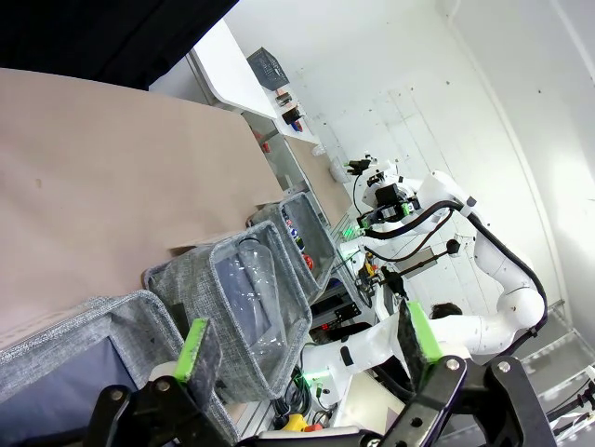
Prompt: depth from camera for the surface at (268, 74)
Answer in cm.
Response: 190.1 cm

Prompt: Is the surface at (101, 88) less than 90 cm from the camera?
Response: yes

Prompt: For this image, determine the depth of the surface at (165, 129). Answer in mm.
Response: 624 mm

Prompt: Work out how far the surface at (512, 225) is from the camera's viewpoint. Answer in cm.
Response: 285.9 cm

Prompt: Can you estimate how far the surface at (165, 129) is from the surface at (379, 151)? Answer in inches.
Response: 112.1 in

